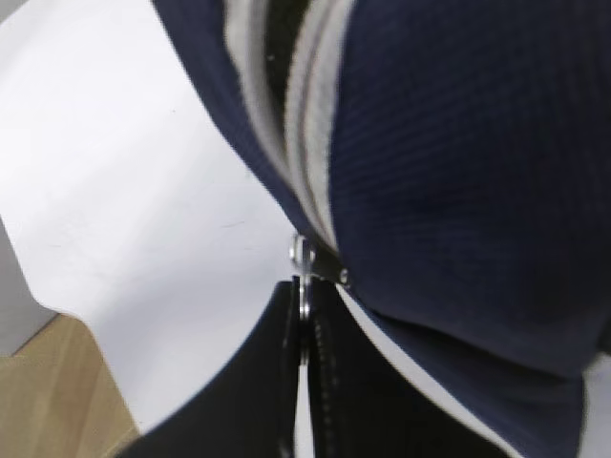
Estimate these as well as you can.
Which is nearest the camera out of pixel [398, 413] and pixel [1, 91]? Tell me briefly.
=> For pixel [398, 413] versus pixel [1, 91], closer to the camera is pixel [398, 413].
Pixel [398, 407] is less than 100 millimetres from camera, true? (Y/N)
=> Y
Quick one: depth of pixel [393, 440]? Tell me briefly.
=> The distance between the lens and pixel [393, 440] is 58 millimetres.
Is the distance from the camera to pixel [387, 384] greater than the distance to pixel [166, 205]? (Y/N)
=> N
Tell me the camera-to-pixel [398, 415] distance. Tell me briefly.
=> In camera coordinates, pixel [398, 415] has a depth of 64 millimetres.
